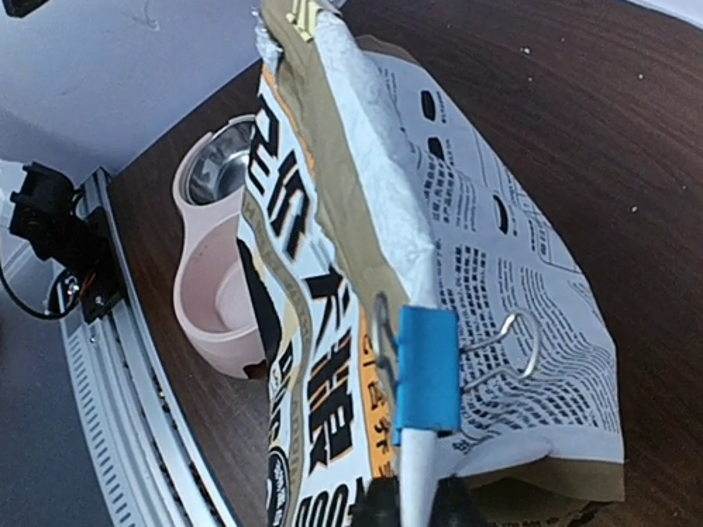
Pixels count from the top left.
If the gripper moves 2 centimeters in the direction it points, is it still short of the dog-food bag at (x=375, y=258), or not? Write 1 for yes and 0 for no.

1

Relative to the gripper's current aim, how far over and up or down is the dog-food bag at (x=375, y=258), in cm?

left by 1.0, up by 3.9

